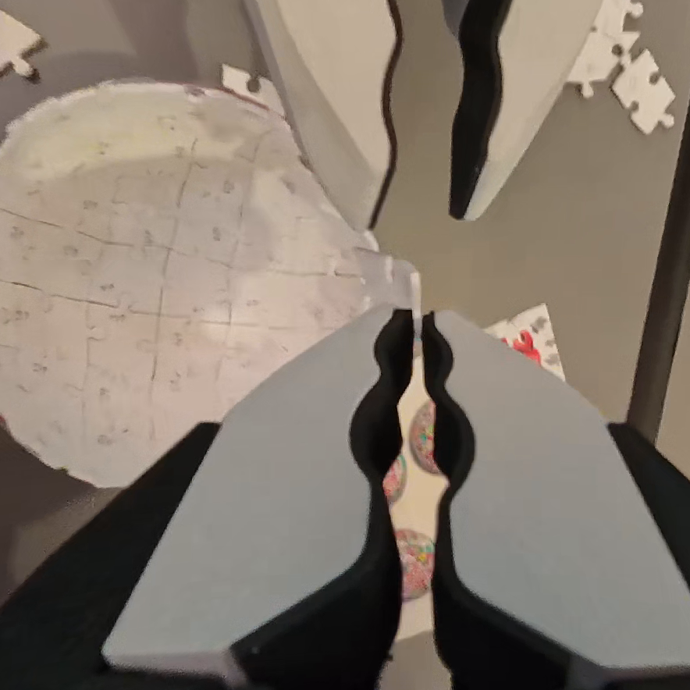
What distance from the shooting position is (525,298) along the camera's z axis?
12.29 inches

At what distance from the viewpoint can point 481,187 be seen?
147mm

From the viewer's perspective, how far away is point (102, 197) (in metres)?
0.20

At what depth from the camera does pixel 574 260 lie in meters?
0.31

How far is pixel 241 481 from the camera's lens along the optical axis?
0.09m

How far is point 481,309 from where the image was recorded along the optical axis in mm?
309
